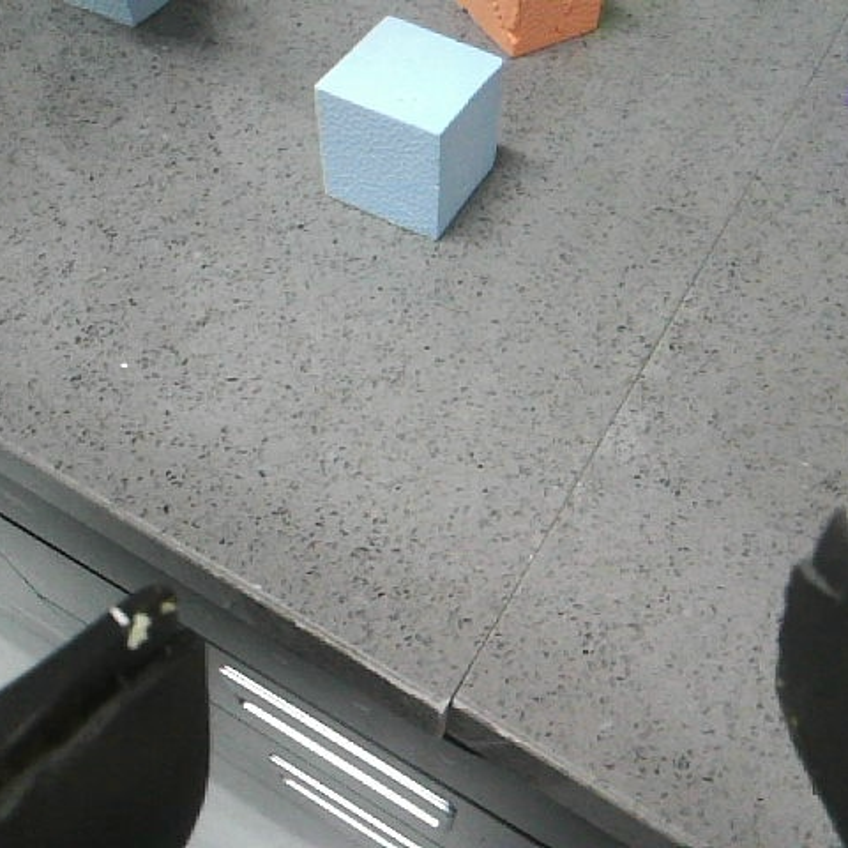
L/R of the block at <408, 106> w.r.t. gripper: Left
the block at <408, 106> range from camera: 0.35 meters
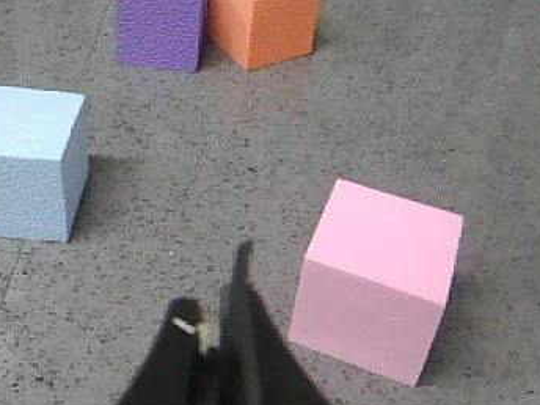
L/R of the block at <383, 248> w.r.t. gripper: Right
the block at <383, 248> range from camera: 0.35 meters
